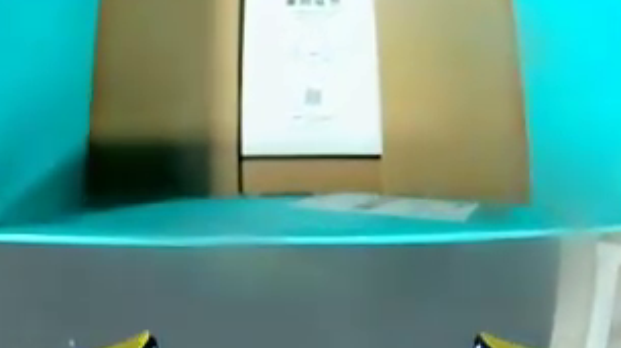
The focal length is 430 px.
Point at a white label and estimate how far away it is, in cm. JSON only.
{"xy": [310, 78], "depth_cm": 34.8}
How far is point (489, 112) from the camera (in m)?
0.35
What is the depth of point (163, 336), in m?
0.35
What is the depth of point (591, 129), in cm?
25.0
